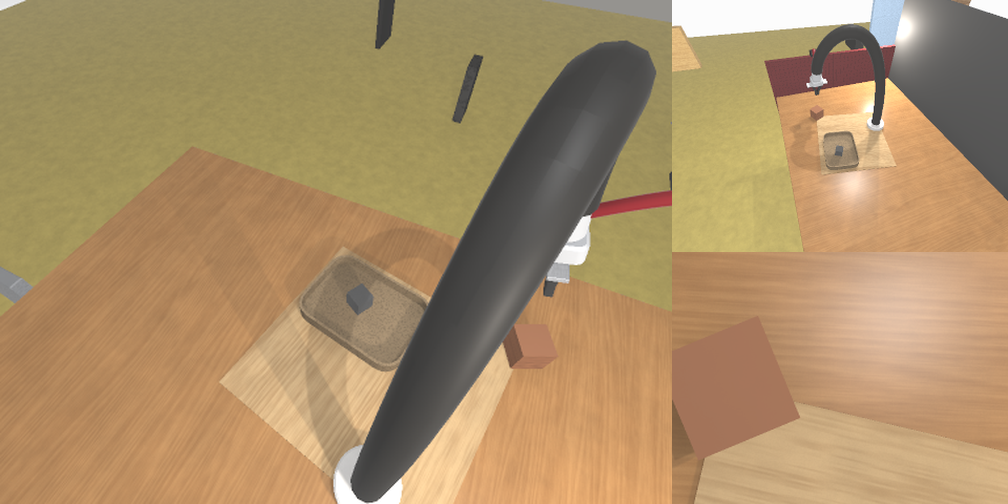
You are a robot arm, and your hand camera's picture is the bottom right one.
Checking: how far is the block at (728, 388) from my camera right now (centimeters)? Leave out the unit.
28.5
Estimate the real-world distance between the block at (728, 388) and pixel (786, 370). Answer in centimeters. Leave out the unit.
6.3
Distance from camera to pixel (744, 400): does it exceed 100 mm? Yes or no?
Yes.
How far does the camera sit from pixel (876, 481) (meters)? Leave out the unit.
0.349
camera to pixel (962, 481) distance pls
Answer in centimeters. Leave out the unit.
35.6
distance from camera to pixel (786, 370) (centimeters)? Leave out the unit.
34.3
